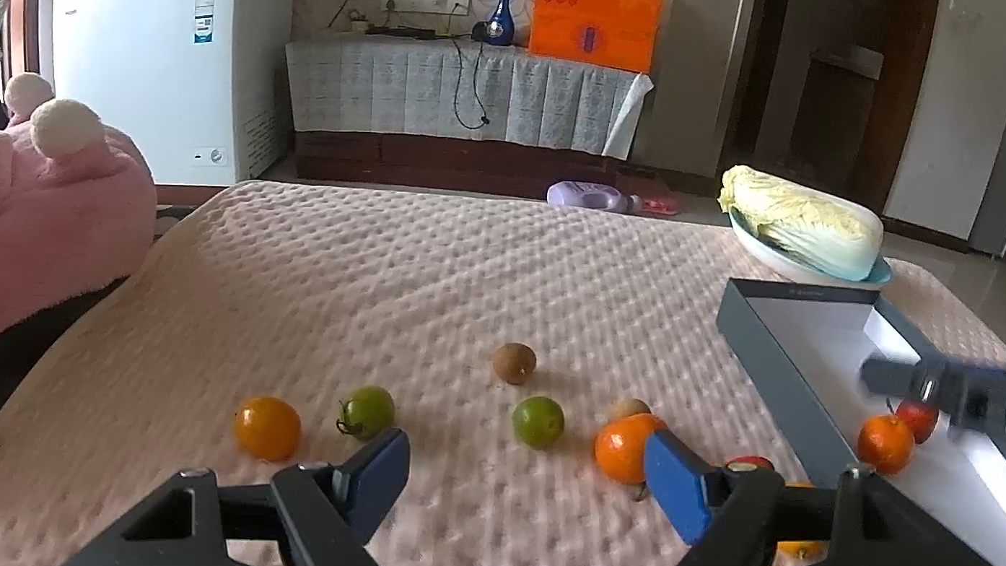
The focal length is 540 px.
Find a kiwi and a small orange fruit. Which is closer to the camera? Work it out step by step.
Kiwi: pixel (512, 360), depth: about 31.6 cm
Small orange fruit: pixel (620, 445), depth: about 25.2 cm
Comparison: 25.2 < 31.6
Answer: small orange fruit
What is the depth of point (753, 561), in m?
0.07
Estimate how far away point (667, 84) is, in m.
1.98
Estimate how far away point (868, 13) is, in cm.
268.3
